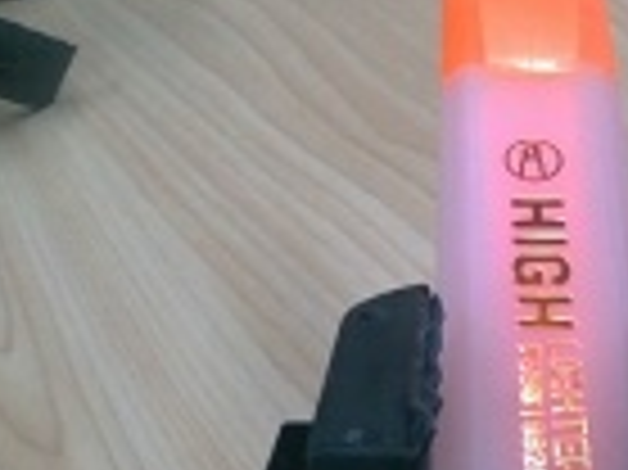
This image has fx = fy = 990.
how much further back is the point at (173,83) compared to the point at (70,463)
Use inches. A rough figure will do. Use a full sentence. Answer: The camera's distance to the point at (173,83) is greater than its distance to the point at (70,463) by 4 inches.
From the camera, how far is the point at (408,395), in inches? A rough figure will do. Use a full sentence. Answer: As far as I can tell, the point at (408,395) is 3 inches from the camera.
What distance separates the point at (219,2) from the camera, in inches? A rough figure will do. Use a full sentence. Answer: The point at (219,2) sits 15 inches from the camera.
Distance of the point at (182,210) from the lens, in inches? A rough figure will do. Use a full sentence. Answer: The z-distance from the camera to the point at (182,210) is 12 inches.
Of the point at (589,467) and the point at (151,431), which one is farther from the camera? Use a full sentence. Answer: Of the pair the point at (151,431) and the point at (589,467), the one farther out is the point at (151,431).
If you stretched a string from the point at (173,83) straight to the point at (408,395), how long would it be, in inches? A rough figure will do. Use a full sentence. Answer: Going straight from the point at (173,83) to the point at (408,395) covers 11 inches.
